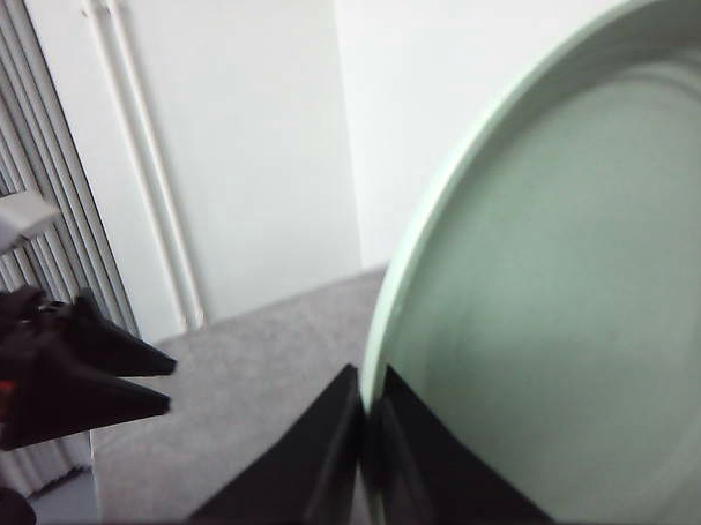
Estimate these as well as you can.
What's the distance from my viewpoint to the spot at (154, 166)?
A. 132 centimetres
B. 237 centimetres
A
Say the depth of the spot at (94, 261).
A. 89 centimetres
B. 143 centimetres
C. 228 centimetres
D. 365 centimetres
B
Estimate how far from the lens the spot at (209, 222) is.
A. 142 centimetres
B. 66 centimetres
A
